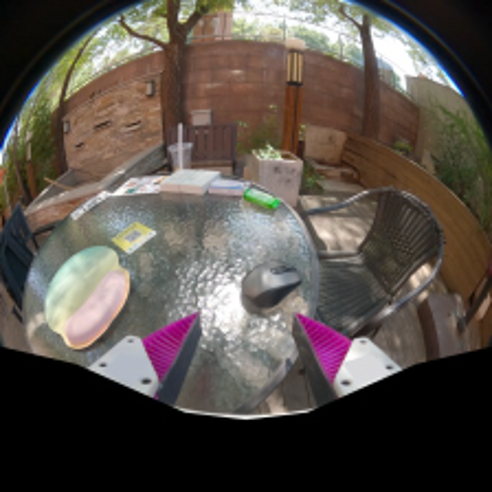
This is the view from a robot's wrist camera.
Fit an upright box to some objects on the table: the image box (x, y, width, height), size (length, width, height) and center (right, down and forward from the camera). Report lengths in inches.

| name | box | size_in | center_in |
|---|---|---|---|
| black computer mouse | [242, 261, 59, 51] | [3.3, 2.1, 1.4] | [1.4, 2.2, 10.5] |

